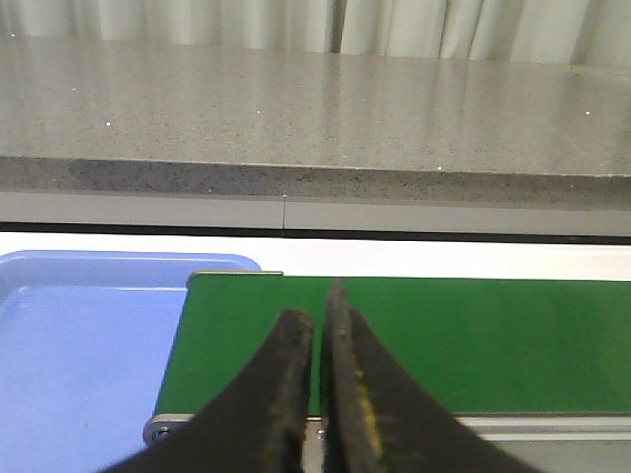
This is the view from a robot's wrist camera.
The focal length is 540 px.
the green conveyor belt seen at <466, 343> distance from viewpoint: 40 cm
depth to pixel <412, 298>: 44 cm
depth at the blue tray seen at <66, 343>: 47 cm
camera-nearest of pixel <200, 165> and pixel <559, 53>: pixel <200, 165>
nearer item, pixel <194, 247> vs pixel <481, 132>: pixel <194, 247>
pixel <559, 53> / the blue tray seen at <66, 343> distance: 110 cm
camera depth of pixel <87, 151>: 61 cm
